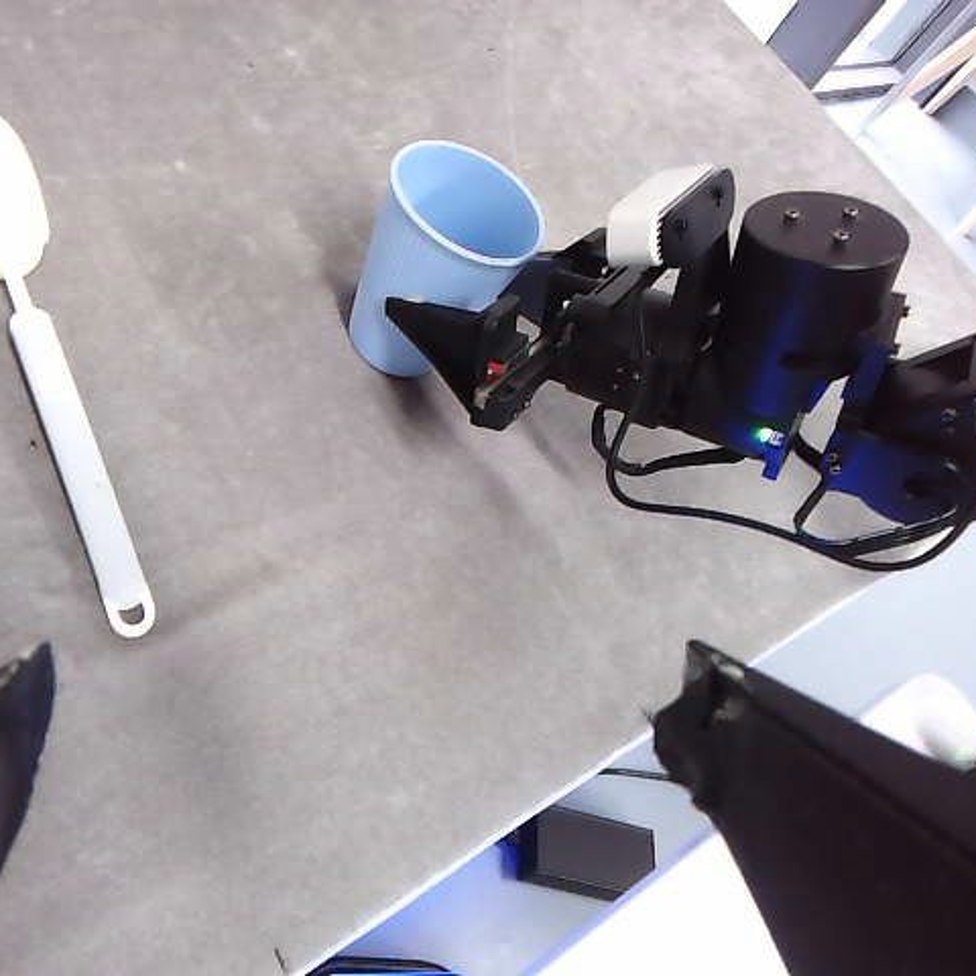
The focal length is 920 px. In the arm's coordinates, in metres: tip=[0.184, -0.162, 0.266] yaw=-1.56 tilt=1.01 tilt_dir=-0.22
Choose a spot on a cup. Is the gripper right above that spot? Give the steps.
Cup: pixel (440, 255)
Where the gripper would land: (128, 956)
Gap right in the picture ≈ 0.087 m
Gap up in the picture ≈ 0.283 m
Picture right, in the arm's axes = (cos(yaw), sin(yaw)) = (cos(-1.56), sin(-1.56)) = (0.011, -1.000)
Picture up, in the arm's axes = (-sin(yaw), cos(yaw)) = (1.000, 0.011)
Move = gap right · picture right + gap up · picture up = 0.087 · (0.011, -1.000) + 0.283 · (1.000, 0.011) = (0.284, -0.084) m
New position = tip + move = (0.184, -0.162) + (0.284, -0.084) = (0.468, -0.246) m
Distance to move = √(0.284² + (-0.084)²) = 0.296 m
Lined up (within 0.02 m)? 0.296 ≥ 0.02, so no
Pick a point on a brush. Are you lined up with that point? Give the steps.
Brush: pixel (39, 364)
Where the gripper would land: (128, 956)
Gap right in the picture ≈ -0.079 m
Gap up in the picture ≈ 0.236 m
Picture right, in the arm's axes = (cos(yaw), sin(yaw)) = (cos(-1.56), sin(-1.56)) = (0.011, -1.000)
Picture up, in the arm's axes = (-sin(yaw), cos(yaw)) = (1.000, 0.011)
Move = gap right · picture right + gap up · picture up = -0.079 · (0.011, -1.000) + 0.236 · (1.000, 0.011) = (0.235, 0.082) m
New position = tip + move = (0.184, -0.162) + (0.235, 0.082) = (0.419, -0.080) m
Distance to move = √(0.235² + 0.082²) = 0.249 m
Lined up (within 0.02 m)? 0.249 ≥ 0.02, so no
